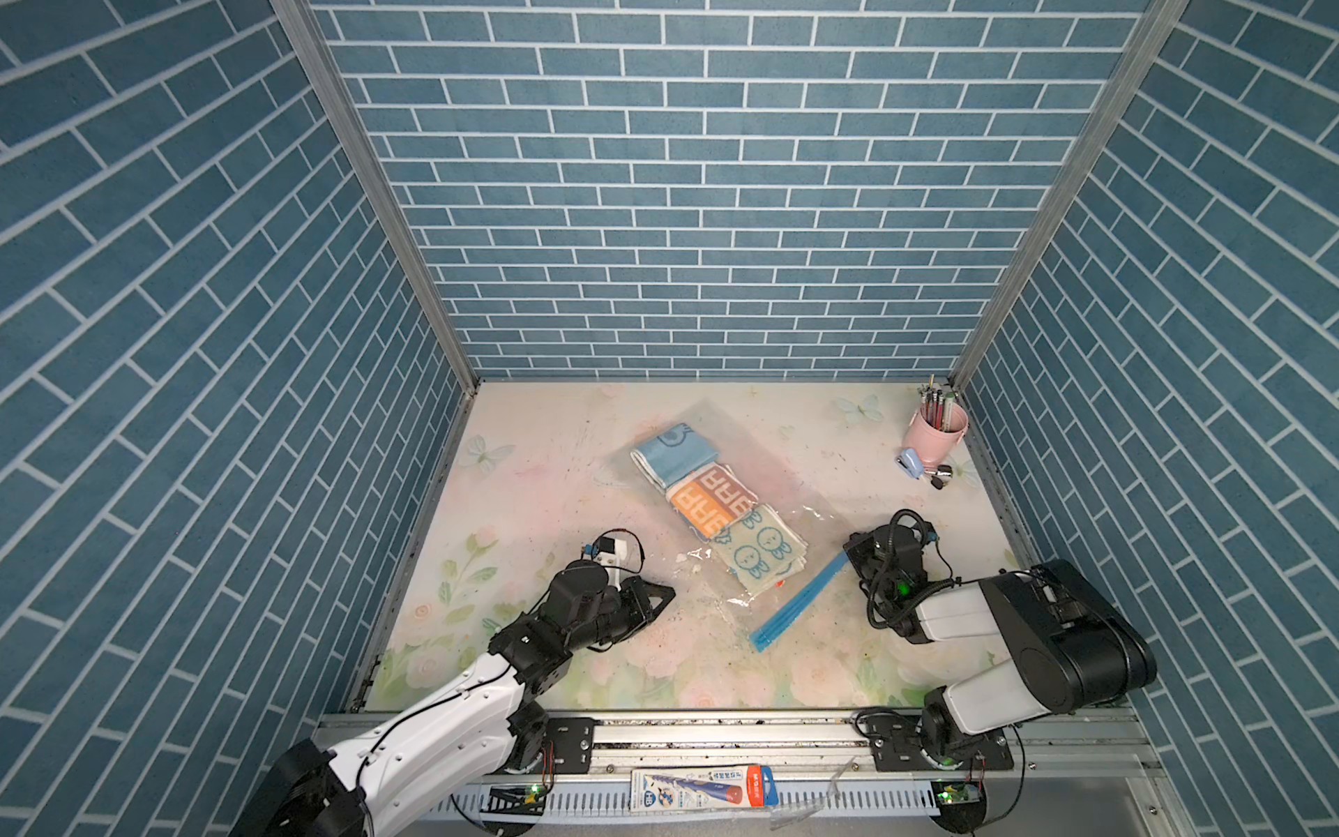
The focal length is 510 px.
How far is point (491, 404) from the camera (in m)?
1.21
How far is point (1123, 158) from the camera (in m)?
0.81
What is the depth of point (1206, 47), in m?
0.68
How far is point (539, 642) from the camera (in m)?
0.63
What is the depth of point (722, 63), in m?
0.77
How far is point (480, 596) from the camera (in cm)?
90.3
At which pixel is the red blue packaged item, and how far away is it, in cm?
(724, 786), 71.1 cm
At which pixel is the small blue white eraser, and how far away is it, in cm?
(909, 460), 105.1 cm
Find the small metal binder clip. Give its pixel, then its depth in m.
(943, 470), 1.061 m
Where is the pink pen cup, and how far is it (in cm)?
(934, 432), 101.1 cm
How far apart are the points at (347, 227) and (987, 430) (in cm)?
132.4
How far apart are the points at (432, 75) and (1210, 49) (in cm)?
107.6
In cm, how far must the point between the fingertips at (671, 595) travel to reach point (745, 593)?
14.3
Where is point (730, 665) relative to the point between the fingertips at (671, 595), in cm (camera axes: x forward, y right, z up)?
2.0, 9.4, -12.0
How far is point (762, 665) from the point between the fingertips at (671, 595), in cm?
18.9
